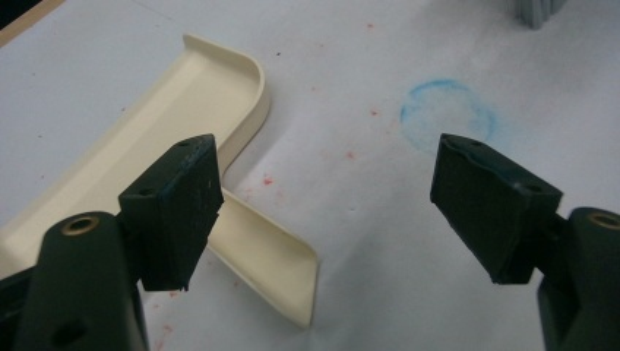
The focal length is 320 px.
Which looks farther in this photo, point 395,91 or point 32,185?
point 32,185

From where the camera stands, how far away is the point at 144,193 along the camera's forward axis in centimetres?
7.3

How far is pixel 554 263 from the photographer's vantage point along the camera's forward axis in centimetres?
6.9

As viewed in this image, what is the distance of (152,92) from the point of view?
22.4 cm

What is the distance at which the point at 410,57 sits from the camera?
18.8 centimetres

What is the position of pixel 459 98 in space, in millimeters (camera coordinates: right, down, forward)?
(79, -41, 167)

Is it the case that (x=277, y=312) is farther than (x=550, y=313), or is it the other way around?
(x=277, y=312)

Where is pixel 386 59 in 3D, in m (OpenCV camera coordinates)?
(0.046, -0.071, 0.192)

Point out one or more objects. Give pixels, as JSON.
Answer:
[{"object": "dustpan", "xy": [183, 132]}]

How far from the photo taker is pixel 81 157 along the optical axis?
0.210m

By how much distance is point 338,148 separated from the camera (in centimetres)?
17.0

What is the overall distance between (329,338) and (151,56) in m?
0.241

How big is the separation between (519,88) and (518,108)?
1.4cm

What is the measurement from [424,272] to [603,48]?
15.0 centimetres

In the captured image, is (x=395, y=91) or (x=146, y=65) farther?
(x=146, y=65)

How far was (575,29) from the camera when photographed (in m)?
0.171

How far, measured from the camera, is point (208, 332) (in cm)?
14.0

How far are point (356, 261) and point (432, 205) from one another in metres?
0.043
